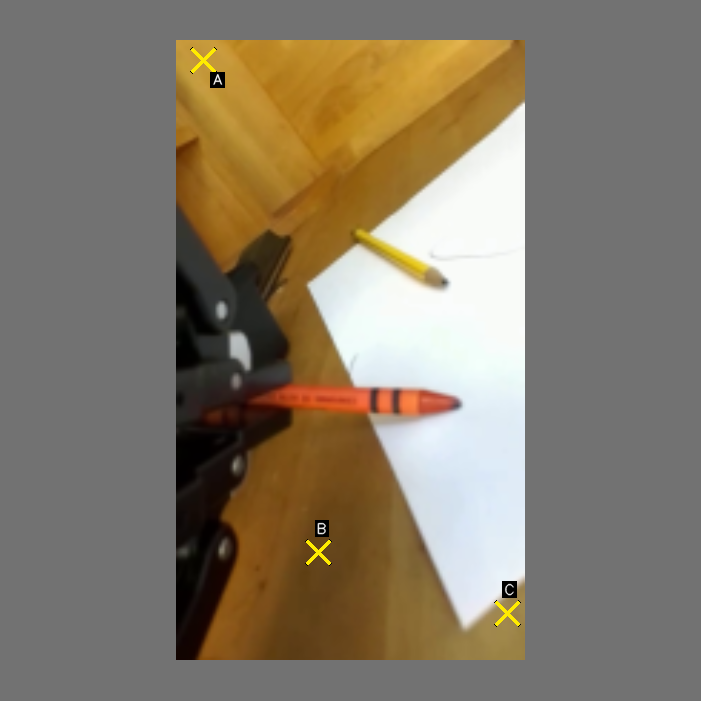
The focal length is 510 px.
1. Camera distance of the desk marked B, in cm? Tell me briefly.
14.2 centimetres.
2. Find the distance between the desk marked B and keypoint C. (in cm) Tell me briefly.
5.8 centimetres or so.
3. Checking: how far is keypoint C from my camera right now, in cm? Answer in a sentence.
The camera is 9.8 centimetres from keypoint C.
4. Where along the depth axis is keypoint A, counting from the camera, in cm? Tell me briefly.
Depth: 59.4 centimetres.
